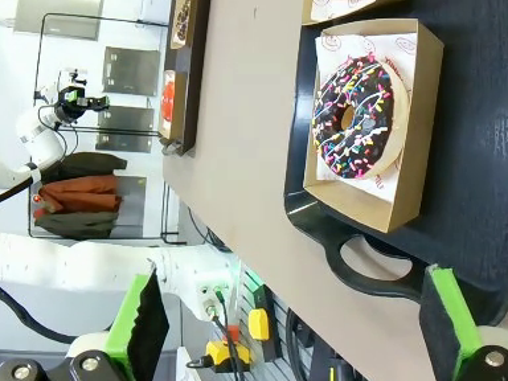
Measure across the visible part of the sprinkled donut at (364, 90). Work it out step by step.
Actual size ~ 9.0 cm
Opposite edges: (360, 57), (360, 177)
Size in the image = 177 - 57 = 120 px
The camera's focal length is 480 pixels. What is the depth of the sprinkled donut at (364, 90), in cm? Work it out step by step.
Depth = focal length * actual size / size in the image = 480 * 9.0 / 120 = 36.0 cm
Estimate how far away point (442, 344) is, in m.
0.105
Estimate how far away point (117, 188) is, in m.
4.163
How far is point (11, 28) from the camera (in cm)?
372.3
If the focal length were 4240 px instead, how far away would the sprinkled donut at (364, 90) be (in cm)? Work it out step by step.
Depth = focal length * actual size / size in the image = 4240 * 9.0 / 120 = 318.0 cm
